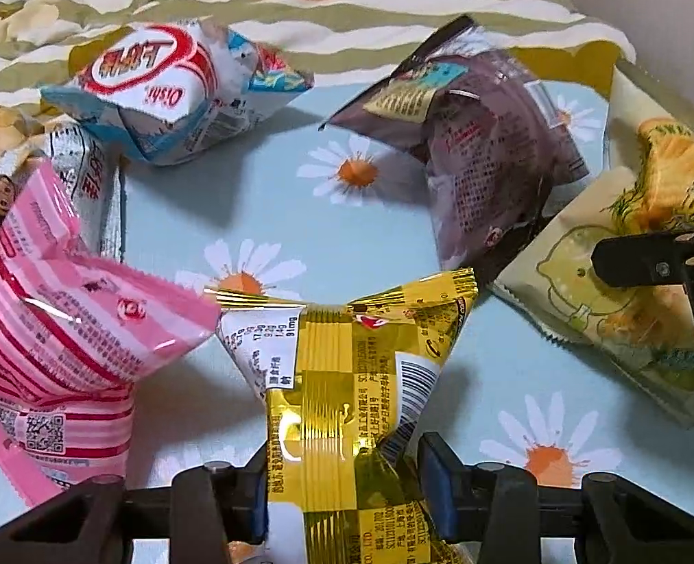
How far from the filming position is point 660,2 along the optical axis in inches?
28.95

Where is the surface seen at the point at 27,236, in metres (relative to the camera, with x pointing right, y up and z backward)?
(-0.106, 0.018, -0.146)

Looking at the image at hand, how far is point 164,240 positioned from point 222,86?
83 mm

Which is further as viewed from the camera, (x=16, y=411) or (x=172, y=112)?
(x=172, y=112)

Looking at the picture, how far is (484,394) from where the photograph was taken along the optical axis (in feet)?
0.637

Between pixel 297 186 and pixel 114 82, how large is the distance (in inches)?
4.33

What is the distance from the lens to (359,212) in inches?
9.98

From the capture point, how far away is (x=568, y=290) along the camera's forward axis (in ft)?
0.639

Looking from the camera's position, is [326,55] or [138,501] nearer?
[138,501]

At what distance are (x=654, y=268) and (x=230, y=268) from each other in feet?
0.595

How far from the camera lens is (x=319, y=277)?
232 millimetres

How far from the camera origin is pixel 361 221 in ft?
0.822

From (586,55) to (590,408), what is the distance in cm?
66.9

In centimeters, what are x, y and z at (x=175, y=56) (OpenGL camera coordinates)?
(-8.0, 10.7, -21.4)

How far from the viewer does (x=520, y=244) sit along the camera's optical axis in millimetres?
224

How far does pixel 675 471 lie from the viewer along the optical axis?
0.167 metres

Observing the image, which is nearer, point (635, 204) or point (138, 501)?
point (138, 501)

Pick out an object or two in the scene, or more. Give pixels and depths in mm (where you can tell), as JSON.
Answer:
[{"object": "brown bag", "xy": [487, 157], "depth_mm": 211}, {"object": "white-red-blue bag", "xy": [172, 81], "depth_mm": 209}, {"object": "blue daisy cloth", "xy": [241, 198], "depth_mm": 261}, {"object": "pink striped bag", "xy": [55, 335], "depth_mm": 137}, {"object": "gold-yellow snack bag", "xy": [357, 362], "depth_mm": 131}, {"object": "silver bag", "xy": [21, 177]}]
